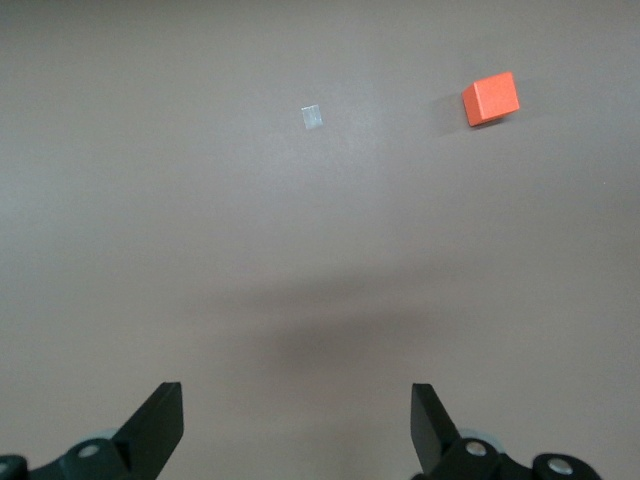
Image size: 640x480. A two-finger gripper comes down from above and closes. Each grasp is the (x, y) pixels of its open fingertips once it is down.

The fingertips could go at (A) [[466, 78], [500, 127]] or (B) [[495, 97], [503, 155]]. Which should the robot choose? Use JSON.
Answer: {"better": "A", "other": "finger_hits_object"}

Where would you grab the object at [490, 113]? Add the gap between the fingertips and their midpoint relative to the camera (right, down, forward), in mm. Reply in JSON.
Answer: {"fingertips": [[479, 69], [494, 133]], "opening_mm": 86, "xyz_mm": [220, -192, 517]}

